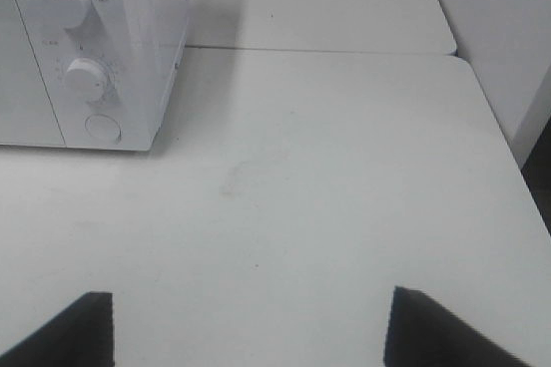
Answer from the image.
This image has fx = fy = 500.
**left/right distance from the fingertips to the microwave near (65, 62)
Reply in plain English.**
The left-right offset of the microwave with respect to the end effector is 0.164 metres left.

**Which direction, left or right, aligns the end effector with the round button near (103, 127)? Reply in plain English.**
With the gripper as reference, the round button near (103, 127) sits to the left.

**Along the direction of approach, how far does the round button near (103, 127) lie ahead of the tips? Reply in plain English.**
For the fingertips to be even with the round button near (103, 127), the arm must advance 0.412 metres.

